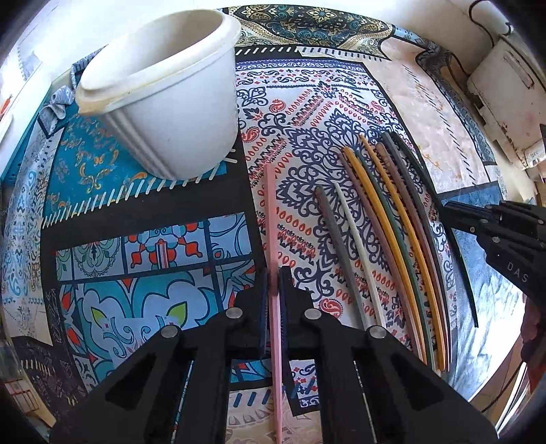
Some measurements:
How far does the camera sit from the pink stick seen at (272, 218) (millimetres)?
The camera is 133 mm from the pink stick seen at (272, 218).

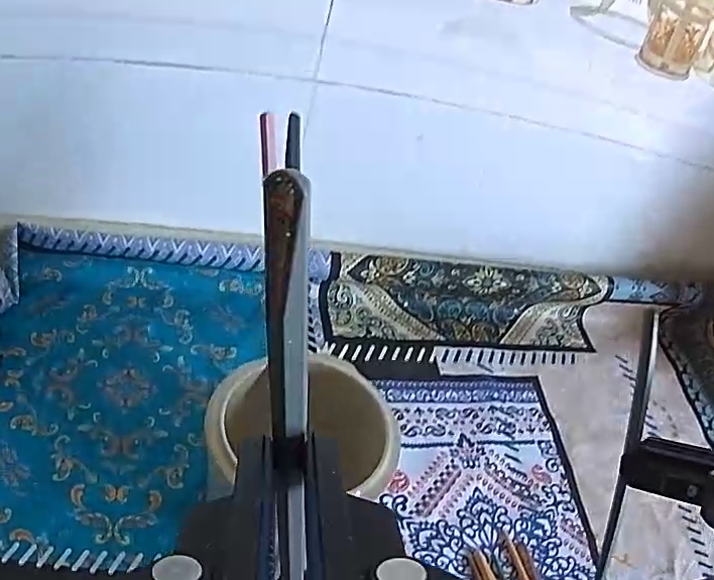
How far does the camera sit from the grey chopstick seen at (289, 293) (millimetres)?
The camera is 113 mm from the grey chopstick seen at (289, 293).

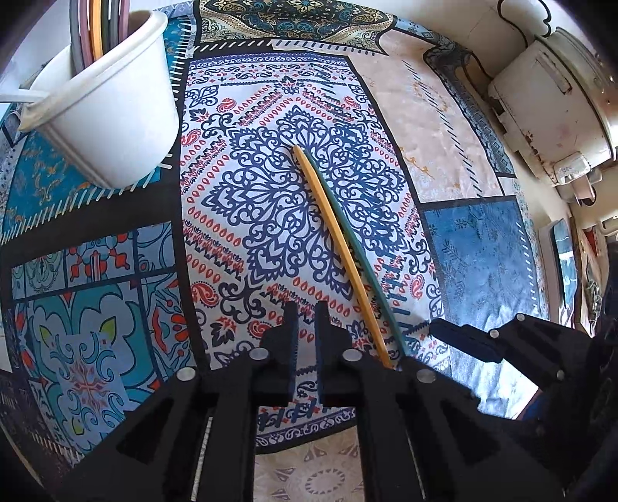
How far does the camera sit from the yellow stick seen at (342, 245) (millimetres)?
The camera is 145 mm from the yellow stick seen at (342, 245).

